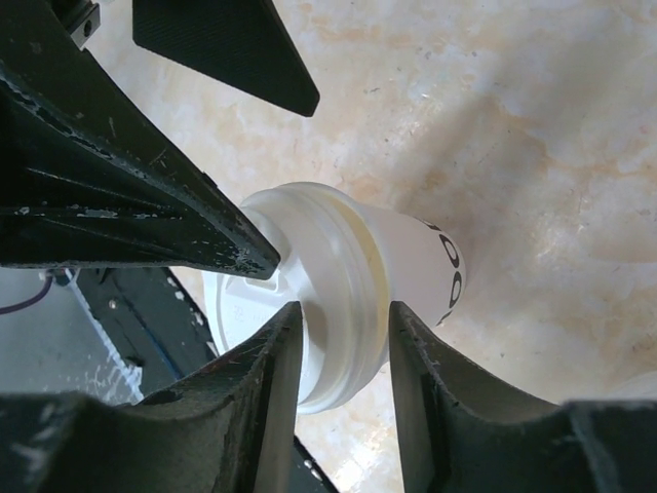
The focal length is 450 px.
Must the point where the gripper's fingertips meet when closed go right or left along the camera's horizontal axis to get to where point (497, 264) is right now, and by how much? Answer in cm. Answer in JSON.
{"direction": "right", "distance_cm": 8.6}

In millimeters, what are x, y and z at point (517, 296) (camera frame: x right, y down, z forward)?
(101, 26, 229)

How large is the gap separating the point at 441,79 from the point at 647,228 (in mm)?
133

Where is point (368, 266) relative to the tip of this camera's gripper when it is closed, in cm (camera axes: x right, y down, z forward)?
(0.8, -1.5, 0.2)

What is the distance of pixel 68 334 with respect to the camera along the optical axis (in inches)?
20.56

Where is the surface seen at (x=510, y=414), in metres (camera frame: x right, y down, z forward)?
(0.026, 0.024, 0.061)

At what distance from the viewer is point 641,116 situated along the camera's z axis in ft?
0.636

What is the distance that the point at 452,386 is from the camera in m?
0.078

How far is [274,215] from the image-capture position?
0.158 meters

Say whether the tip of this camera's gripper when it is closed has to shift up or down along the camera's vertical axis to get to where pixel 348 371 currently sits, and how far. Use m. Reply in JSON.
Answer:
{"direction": "down", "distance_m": 0.021}

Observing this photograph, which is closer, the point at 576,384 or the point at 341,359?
the point at 341,359

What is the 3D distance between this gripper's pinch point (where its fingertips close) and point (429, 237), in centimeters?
9.9

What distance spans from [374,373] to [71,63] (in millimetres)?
126

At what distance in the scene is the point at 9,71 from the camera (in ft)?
0.252

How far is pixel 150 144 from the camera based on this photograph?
103 mm

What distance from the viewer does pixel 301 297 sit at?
14.8cm

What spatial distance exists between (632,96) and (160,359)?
40.8cm

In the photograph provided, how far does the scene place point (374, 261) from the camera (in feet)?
0.499

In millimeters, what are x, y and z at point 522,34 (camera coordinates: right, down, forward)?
(101, -111, 225)

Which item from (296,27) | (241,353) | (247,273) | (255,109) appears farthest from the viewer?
(255,109)

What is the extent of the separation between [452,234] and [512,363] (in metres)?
0.078

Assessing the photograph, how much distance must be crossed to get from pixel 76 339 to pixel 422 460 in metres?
0.532

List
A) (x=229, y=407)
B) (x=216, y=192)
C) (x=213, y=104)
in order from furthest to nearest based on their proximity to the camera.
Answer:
1. (x=213, y=104)
2. (x=216, y=192)
3. (x=229, y=407)

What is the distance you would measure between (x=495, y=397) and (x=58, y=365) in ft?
1.949

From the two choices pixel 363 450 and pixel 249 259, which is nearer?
pixel 249 259

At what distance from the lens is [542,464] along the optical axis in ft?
0.119

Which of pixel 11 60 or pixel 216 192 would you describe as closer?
pixel 11 60
